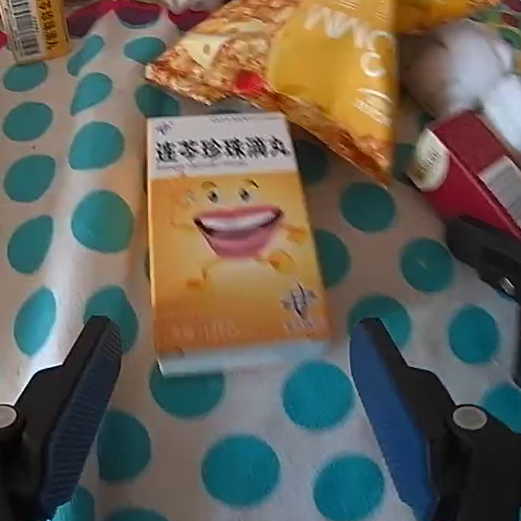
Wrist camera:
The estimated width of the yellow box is 1.9 inches.
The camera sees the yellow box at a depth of 5.6 inches.
